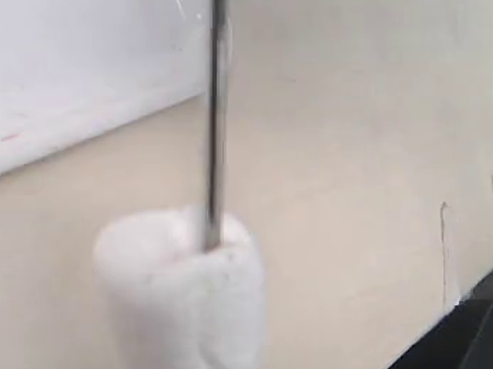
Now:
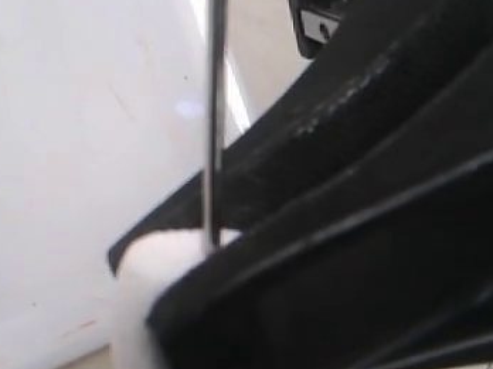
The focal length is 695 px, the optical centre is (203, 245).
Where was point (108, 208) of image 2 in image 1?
[23, 8]
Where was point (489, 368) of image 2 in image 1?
[444, 206]
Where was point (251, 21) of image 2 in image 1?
out of view
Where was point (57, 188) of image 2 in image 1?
out of view
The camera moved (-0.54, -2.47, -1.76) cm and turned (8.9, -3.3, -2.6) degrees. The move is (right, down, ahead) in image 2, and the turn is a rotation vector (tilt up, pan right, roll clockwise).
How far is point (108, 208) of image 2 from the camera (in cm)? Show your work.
Same point in image 1: (23, 8)
Lens distortion: small
Corrected for the turn = (23, 8) rotated by (-8.9, 3.3, 2.6) degrees = (79, 119)
Shift in y = 119 - 208 = -89 px
Pixels from centre = 119 - 245 = -126 px
Depth = (focal length * move down - pixels from centre * move ahead) / shift = (695 * (-2.47) - (-126) * (-1.76)) / (-89) = (-1716.65 - 221.76) / (-89) = -1938.41 / (-89) = 21.8 cm
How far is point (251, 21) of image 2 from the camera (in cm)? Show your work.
Same point in image 1: out of view, so can't triangulate
Depth by eye ~ 30.7 cm
